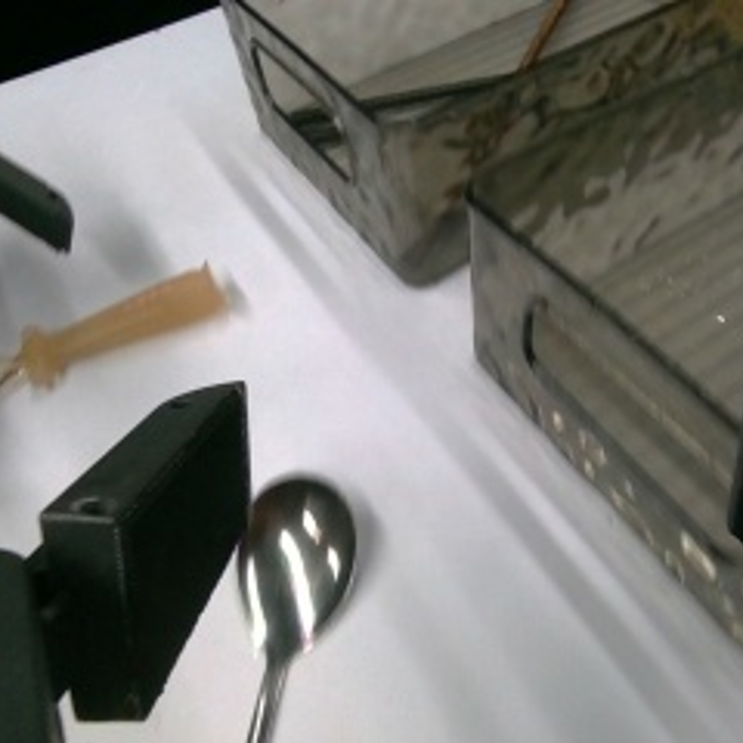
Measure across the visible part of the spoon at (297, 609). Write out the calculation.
Real size ≈ 2.6 cm
Edge pixels: (246, 609), (335, 609)
Size in pixels = 335 - 246 = 89 px
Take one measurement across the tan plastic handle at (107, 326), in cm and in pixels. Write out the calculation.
Real size ≈ 7.8 cm
Edge pixels: (21, 364), (212, 282)
Size in pixels = √((212 - 21)² + (364 - 282)²) = 208 px
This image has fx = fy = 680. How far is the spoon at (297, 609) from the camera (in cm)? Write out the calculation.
Depth = focal length × real size / size in pixels = 680 × 2.6 / 89 = 19.9 cm
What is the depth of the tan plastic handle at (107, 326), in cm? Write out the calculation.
Depth = focal length × real size / size in pixels = 680 × 7.8 / 208 = 25.5 cm
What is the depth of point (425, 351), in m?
0.254
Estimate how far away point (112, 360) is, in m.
0.266
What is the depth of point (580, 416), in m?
0.195
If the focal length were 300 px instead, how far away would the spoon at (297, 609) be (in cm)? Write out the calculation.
Depth = focal length × real size / size in pixels = 300 × 2.6 / 89 = 8.8 cm
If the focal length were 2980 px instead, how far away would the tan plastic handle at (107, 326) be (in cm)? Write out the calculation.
Depth = focal length × real size / size in pixels = 2980 × 7.8 / 208 = 111.8 cm
